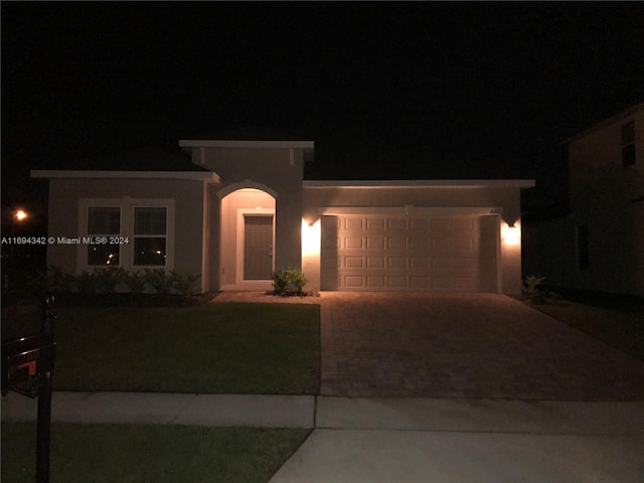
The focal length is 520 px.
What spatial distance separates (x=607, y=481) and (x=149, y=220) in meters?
11.2

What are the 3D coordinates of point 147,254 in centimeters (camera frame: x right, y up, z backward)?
(-430, -31, -1291)

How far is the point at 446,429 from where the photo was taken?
17.7 ft

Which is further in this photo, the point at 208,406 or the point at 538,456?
the point at 208,406

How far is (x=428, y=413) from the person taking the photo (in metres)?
5.90

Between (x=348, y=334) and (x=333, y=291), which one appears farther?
(x=333, y=291)

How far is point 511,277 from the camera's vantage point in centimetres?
1398

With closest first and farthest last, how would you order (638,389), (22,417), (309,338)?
(22,417) → (638,389) → (309,338)

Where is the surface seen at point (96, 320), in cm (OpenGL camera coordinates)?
(-437, -153, -1014)

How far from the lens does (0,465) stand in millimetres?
4391

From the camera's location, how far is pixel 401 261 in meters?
14.4

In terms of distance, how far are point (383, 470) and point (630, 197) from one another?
46.5 ft

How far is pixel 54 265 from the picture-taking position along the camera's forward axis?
1265 centimetres

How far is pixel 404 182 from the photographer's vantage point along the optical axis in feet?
45.9

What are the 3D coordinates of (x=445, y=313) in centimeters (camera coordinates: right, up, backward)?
(266, -155, -1131)

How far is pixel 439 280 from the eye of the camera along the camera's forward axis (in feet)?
47.1

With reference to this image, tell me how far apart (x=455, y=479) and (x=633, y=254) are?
13492 millimetres

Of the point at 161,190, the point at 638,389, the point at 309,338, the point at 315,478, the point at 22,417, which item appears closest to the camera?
the point at 315,478

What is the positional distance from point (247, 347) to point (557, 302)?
8.50 meters

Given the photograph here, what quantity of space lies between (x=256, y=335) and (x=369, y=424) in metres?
3.90

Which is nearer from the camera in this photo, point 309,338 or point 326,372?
point 326,372

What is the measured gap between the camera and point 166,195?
42.4 feet

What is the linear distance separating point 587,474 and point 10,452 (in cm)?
501
